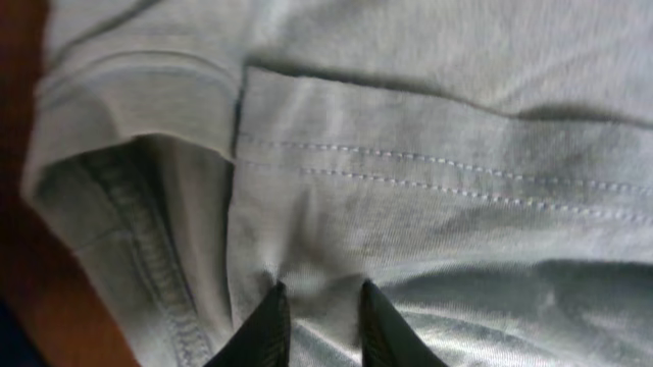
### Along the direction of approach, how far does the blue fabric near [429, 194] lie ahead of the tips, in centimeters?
1.3 centimeters.

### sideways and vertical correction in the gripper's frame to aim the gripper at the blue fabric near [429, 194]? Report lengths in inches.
Right by 1.2 inches, then up by 1.1 inches.

